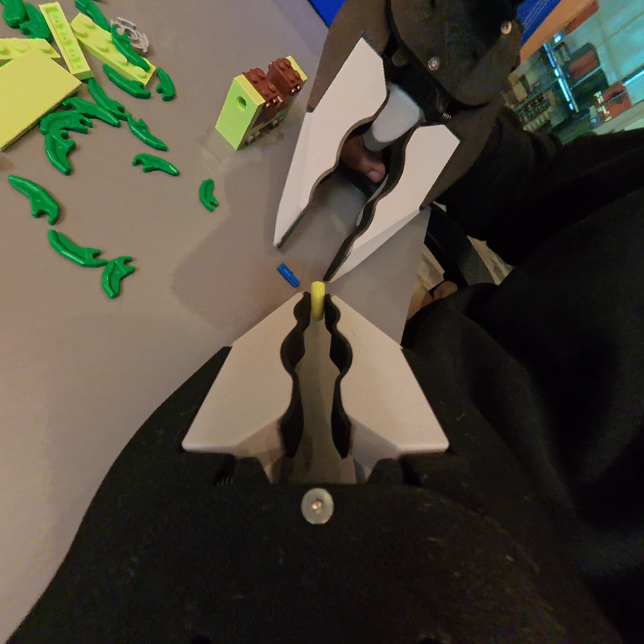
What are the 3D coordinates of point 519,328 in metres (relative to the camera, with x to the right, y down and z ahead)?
(0.163, 0.006, 0.223)

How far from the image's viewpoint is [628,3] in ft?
11.99

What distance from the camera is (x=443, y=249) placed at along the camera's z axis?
37.0cm

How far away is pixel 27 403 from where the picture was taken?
0.09m

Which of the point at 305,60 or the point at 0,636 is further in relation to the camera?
the point at 305,60

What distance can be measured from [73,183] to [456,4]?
7.44 inches

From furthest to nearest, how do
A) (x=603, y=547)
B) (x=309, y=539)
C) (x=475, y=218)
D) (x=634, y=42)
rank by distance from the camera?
1. (x=634, y=42)
2. (x=475, y=218)
3. (x=603, y=547)
4. (x=309, y=539)

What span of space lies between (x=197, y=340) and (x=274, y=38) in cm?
26.2

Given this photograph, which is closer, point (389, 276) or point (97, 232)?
point (97, 232)

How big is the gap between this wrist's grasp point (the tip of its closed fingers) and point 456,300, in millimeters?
192

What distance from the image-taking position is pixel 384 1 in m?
0.12

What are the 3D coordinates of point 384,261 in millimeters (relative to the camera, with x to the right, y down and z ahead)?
(54, -52, 235)

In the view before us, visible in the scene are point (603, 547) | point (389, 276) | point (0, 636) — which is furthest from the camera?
point (389, 276)

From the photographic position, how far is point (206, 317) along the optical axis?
12.9 cm

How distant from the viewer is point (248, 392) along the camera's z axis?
78mm

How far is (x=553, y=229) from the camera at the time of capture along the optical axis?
30.1 cm

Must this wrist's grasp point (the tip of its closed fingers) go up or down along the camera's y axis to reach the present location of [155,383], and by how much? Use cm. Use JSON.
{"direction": "down", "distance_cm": 4.0}

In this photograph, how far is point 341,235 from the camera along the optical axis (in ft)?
0.68

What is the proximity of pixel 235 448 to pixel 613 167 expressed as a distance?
384mm

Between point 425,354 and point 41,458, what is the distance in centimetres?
21.6

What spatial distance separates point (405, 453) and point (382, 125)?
0.589 feet

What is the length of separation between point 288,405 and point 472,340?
0.19 m

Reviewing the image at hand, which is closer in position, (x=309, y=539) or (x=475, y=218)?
(x=309, y=539)

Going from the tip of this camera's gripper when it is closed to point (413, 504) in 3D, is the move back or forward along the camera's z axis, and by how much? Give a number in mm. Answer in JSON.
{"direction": "back", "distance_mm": 102}

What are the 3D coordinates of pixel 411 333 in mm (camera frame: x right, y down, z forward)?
(81, 10, 246)

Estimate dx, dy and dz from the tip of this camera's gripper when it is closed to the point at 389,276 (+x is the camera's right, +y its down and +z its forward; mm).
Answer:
(59, -25, 82)

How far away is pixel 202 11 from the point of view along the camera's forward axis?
0.593 feet
